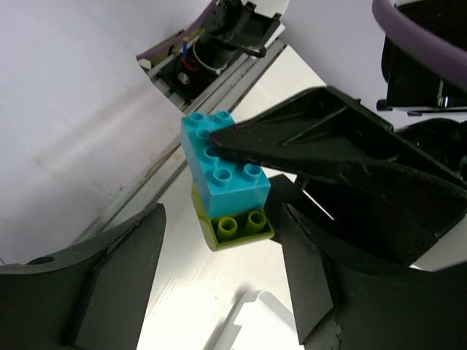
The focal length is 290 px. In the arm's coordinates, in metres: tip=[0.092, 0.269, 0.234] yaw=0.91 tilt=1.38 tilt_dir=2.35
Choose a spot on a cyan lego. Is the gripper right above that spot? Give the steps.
Cyan lego: pixel (230, 187)
Spot straight below the gripper: (221, 211)
Gap right in the picture: about -0.005 m, after correcting for the viewing angle (in raw pixels, the point is right of the landing spot)
Gap up in the picture: about 0.006 m
Picture right, in the arm's axes = (cos(yaw), sin(yaw)) = (cos(0.91), sin(0.91)) = (0.614, 0.790)
Picture up, in the arm's axes = (-sin(yaw), cos(yaw)) = (-0.790, 0.614)
Move = gap right * picture right + gap up * picture up = -0.005 * (0.614, 0.790) + 0.006 * (-0.790, 0.614) = (-0.008, 0.000) m
Goal = tip + move = (0.092, 0.269) + (-0.008, 0.000) = (0.084, 0.269) m
Distance to move = sqrt((-0.008)^2 + 0.000^2) = 0.008 m
Lined up (within 0.02 m)? 0.008 < 0.02, so yes
